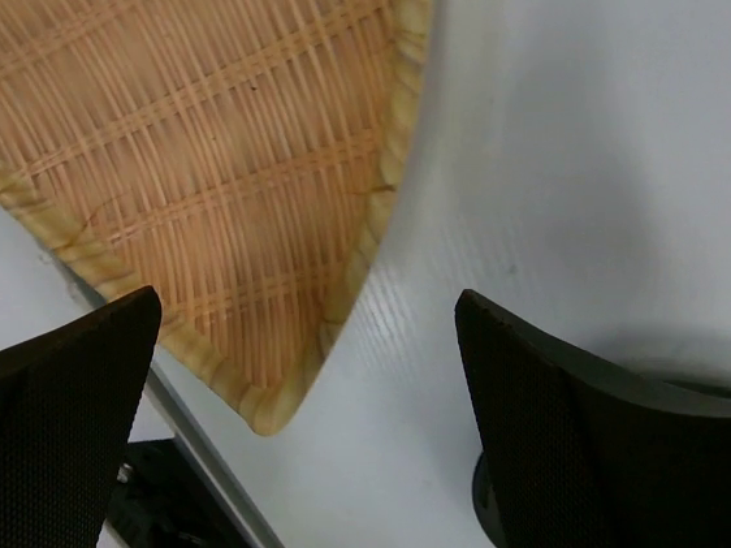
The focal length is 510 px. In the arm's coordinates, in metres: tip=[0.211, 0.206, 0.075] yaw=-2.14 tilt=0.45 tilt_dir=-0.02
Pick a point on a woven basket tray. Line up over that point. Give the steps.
Woven basket tray: pixel (182, 99)
Going straight down, the gripper lands at: (329, 251)
Offset right in the image: about -0.066 m
Offset up in the image: about 0.040 m
Image right, in the arm's axes = (cos(yaw), sin(yaw)) = (cos(-2.14), sin(-2.14)) = (-0.539, -0.842)
Image up, in the arm's axes = (-sin(yaw), cos(yaw)) = (0.842, -0.539)
Move = offset right * image right + offset up * image up = -0.066 * (-0.539, -0.842) + 0.040 * (0.842, -0.539) = (0.069, 0.034) m
Goal = tip + move = (0.211, 0.206) + (0.069, 0.034) = (0.280, 0.240) m
Length of the move = sqrt(0.069^2 + 0.034^2) = 0.077 m
Lined up to begin with (within 0.02 m)? 0.077 >= 0.02, so no
